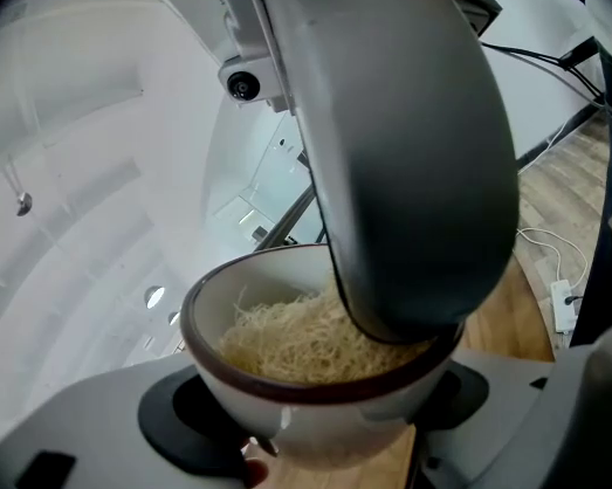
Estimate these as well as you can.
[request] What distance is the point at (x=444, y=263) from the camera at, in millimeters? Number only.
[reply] 32
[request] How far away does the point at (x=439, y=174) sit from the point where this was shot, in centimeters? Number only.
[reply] 3.0
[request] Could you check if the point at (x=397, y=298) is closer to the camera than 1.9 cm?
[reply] No.
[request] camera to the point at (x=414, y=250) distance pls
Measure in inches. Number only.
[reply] 1.3
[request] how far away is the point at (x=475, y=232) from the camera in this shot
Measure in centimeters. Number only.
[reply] 2.9
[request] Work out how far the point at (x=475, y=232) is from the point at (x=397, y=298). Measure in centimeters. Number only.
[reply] 2.3
